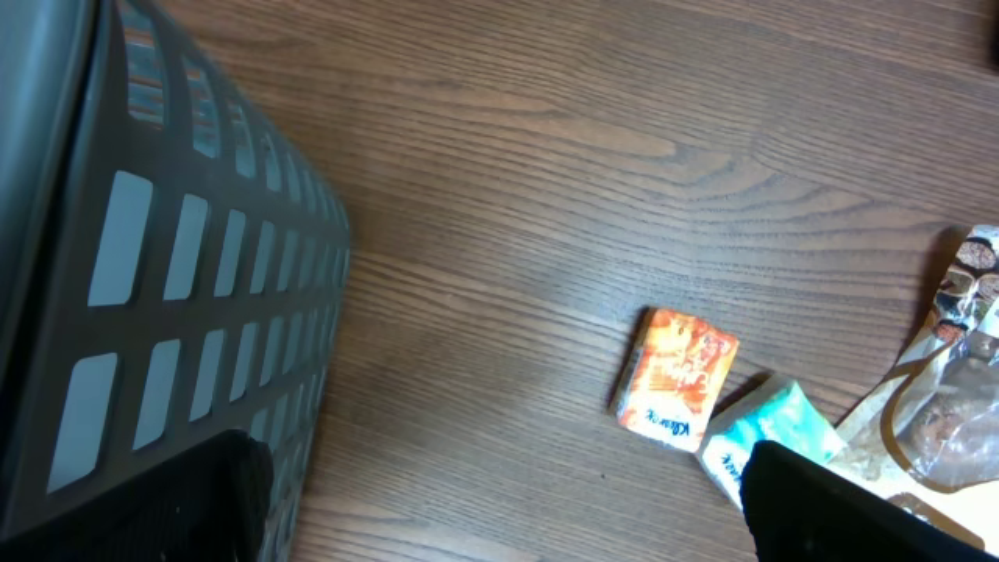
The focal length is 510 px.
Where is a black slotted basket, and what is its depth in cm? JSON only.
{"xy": [175, 289], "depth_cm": 12.3}
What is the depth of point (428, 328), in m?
0.335
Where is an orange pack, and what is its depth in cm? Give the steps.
Location: (675, 373)
Opposite edges: (650, 437), (697, 318)
Size in the image = sqrt((697 - 650)^2 + (437 - 318)^2) = 128 px
Actual size ≈ 7.7 cm
Depth = focal length * actual size / size in the image = 510 * 7.7 / 128 = 30.7 cm
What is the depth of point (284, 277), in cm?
20.6
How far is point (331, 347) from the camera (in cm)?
33.5
